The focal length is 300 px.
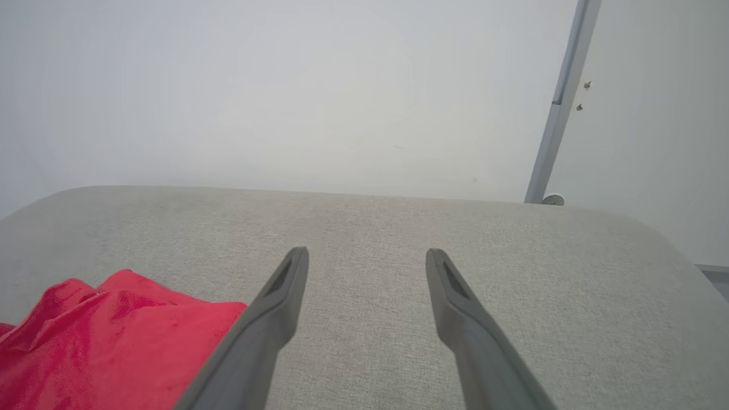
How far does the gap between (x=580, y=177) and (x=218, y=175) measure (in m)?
0.782

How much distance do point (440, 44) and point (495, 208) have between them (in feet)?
0.901

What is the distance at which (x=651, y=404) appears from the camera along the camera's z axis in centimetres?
20.2

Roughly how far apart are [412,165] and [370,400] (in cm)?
44.5

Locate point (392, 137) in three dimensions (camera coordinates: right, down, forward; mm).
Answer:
(53, -127, 569)

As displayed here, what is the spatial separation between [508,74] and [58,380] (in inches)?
24.81

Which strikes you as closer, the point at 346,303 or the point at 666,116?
the point at 346,303

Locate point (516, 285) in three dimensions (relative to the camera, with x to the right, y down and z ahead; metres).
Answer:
(0.148, 0.079, 0.291)

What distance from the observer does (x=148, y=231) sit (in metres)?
0.403

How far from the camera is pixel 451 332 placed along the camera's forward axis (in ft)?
0.266

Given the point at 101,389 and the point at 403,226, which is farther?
the point at 403,226

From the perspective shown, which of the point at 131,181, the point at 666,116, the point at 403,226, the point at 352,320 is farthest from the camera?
the point at 131,181

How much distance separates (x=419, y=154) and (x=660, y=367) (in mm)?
437

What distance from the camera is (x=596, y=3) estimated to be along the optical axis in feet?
1.506

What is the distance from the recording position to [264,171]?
2.132ft

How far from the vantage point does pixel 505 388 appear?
6.0 cm

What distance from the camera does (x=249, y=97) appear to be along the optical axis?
569mm

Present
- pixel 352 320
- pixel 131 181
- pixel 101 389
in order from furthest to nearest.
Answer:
pixel 131 181
pixel 352 320
pixel 101 389

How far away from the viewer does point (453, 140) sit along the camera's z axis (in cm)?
55.4

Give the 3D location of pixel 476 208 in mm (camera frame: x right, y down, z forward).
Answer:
(155, 5, 415)

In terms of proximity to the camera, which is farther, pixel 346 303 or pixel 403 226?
pixel 403 226

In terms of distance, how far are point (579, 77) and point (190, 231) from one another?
678 mm

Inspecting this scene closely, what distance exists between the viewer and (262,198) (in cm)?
46.5
